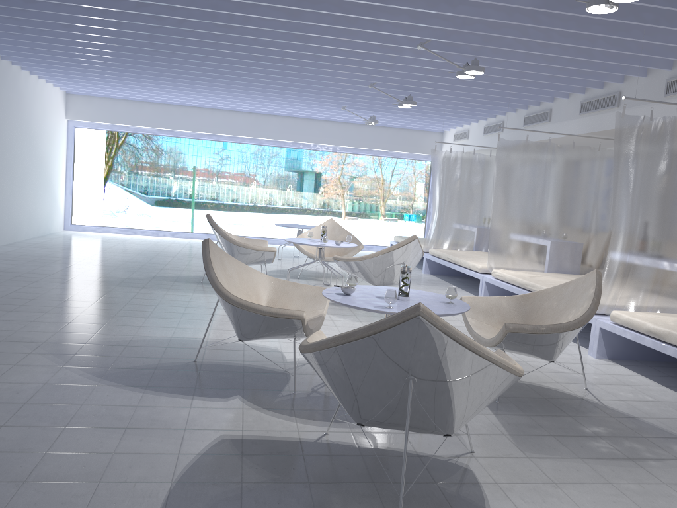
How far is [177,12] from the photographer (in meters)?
4.96

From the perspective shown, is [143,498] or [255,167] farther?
[255,167]

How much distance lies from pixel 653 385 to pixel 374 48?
12.3ft

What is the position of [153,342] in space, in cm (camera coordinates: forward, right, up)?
(392, -124, -59)

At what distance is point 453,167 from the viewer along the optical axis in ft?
28.7

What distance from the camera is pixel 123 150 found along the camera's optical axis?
486 inches

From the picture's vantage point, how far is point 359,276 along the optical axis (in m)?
5.85

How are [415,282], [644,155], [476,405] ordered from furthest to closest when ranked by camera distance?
[415,282], [644,155], [476,405]

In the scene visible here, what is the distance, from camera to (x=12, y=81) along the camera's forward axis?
26.4 ft

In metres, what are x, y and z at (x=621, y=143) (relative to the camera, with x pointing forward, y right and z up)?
(4.41, 2.12, 0.83)

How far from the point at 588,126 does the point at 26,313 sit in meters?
5.91

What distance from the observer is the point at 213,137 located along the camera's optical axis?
11.0 meters

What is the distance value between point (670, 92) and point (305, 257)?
5.82m

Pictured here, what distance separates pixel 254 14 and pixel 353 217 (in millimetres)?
8684

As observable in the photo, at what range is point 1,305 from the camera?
458 centimetres

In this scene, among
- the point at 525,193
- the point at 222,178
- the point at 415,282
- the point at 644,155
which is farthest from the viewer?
the point at 222,178

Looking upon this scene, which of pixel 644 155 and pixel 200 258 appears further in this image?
pixel 200 258

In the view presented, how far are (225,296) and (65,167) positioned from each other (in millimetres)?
8866

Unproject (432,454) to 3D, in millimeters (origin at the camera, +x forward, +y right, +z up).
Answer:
(2546, 406, -869)

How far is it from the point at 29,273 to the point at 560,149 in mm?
5928

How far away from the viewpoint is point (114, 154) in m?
12.3

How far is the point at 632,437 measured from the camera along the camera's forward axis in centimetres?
294

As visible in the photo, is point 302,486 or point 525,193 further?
point 525,193
